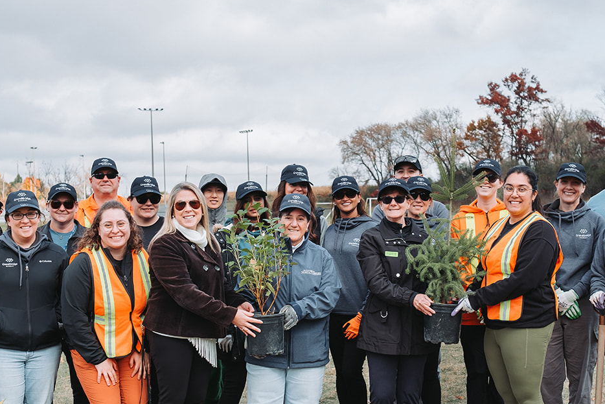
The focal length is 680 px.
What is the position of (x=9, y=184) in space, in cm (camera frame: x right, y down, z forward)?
(-3369, -188, 8165)

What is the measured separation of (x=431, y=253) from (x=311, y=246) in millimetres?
950

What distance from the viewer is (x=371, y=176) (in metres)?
60.0

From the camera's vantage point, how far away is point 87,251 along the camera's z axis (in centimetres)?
473

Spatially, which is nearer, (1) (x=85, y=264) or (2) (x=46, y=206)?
(1) (x=85, y=264)

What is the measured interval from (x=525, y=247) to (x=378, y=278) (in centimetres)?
103

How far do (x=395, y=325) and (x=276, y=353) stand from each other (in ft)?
2.84

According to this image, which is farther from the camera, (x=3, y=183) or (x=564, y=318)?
(x=3, y=183)

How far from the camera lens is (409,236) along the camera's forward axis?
495 cm

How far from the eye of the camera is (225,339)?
5.06 m

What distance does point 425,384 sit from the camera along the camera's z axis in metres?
5.33

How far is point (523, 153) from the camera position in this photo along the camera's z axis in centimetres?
4655

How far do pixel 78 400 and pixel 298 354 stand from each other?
1749 mm

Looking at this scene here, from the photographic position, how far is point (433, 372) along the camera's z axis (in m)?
5.32

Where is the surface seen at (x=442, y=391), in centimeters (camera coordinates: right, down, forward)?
(152, 205, 715)

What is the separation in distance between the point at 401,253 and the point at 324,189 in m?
49.6

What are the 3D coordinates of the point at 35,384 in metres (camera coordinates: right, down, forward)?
(-1.84, 1.27, 4.77)

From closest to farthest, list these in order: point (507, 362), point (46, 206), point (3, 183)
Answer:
point (507, 362) < point (46, 206) < point (3, 183)

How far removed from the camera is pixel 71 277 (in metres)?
4.65

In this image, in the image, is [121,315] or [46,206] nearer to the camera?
[121,315]

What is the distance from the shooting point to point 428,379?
531 centimetres

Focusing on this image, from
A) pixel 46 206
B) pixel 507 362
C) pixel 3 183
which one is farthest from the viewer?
pixel 3 183

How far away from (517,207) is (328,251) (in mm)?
1600
